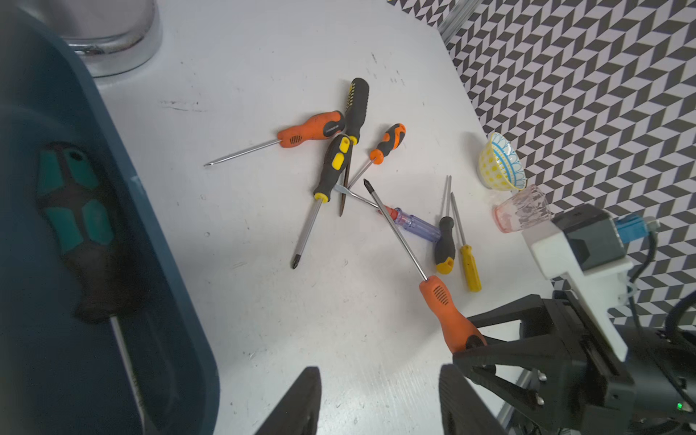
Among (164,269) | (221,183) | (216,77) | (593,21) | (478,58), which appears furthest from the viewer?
(478,58)

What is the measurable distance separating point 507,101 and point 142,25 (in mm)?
698

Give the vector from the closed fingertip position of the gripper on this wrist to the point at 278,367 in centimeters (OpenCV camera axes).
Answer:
(-7.1, 5.1, 9.8)

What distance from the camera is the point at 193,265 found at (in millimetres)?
182

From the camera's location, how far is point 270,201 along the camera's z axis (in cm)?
23.4

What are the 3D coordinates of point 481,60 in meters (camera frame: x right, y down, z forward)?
(0.299, -0.420, 0.636)

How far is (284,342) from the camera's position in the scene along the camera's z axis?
0.202 meters

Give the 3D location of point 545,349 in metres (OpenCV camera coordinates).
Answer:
(0.121, 0.075, 0.166)

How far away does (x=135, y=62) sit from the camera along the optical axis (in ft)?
0.637

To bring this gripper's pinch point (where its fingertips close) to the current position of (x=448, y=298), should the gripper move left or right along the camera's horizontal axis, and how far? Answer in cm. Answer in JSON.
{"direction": "right", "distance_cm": 7.4}

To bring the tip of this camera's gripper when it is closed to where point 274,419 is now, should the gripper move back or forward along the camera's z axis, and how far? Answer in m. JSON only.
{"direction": "back", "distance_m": 0.029}

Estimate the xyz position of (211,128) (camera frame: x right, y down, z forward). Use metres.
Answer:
(-0.143, -0.089, 0.223)

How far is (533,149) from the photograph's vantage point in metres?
0.598

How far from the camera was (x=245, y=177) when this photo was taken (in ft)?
0.747

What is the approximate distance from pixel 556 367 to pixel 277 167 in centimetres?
27.3

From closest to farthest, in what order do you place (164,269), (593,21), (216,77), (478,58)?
(164,269) → (216,77) → (593,21) → (478,58)

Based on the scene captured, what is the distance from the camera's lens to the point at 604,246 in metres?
0.149

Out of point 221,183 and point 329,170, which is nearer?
point 221,183

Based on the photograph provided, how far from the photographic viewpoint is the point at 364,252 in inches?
11.03

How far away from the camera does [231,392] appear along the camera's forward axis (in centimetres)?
17.1

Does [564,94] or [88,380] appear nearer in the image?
[88,380]

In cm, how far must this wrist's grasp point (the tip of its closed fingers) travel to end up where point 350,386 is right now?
15.3

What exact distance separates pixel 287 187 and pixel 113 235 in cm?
13.5

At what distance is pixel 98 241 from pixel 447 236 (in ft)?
1.108

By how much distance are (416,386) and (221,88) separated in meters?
0.352

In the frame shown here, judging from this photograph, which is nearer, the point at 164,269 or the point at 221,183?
the point at 164,269

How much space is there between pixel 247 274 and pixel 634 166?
0.709 metres
